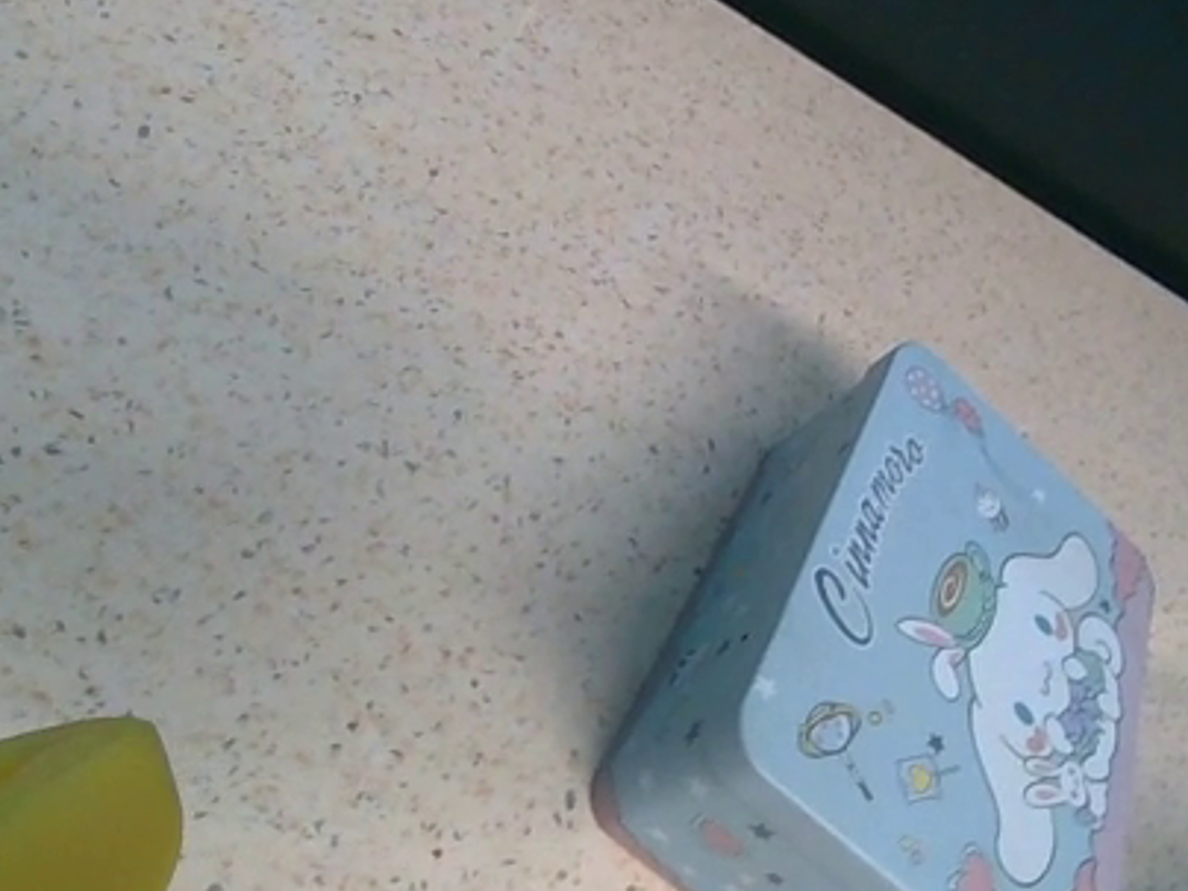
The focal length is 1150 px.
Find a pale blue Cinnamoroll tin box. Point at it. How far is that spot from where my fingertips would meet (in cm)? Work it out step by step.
Where the fingertips would meet: pixel (735, 783), depth ≈ 9.3 cm
Pale blue Cinnamoroll tin box: pixel (868, 760), depth ≈ 28.6 cm
Ahead = object depth - fingertip depth = 28.6 - 9.3 = 19.3 cm
Right of the fingertips ≈ 3.6 cm
Down from the fingertips ≈ 6.5 cm
Distance = sqrt(ahead^2 + right^2 + down^2) = sqrt(19.3^2 + 3.6^2 + 6.5^2) = 20.7 cm
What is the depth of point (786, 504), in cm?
36.2
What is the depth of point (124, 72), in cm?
35.2
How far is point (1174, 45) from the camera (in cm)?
61.8
